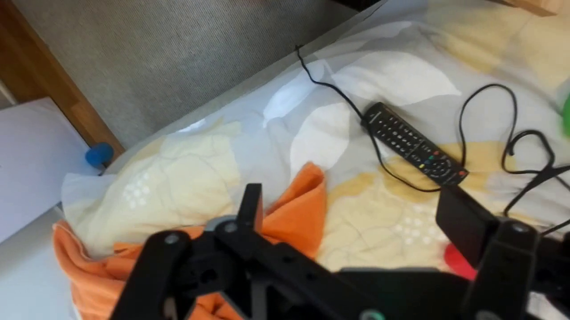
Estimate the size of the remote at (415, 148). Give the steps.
True size ~ 21.1 cm
Endpoints: (367, 110), (459, 183)
Size in the image = sqrt((459 - 367)**2 + (183 - 110)**2) = 117 px
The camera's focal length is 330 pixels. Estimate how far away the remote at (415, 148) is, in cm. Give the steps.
Depth = focal length * true size / size in the image = 330 * 21.1 / 117 = 59.5 cm
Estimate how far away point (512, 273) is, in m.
0.09
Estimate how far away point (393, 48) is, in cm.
54.3
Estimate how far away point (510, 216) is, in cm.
61.0
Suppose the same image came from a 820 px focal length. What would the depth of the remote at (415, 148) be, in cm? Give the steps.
Depth = focal length * true size / size in the image = 820 * 21.1 / 117 = 147.9 cm
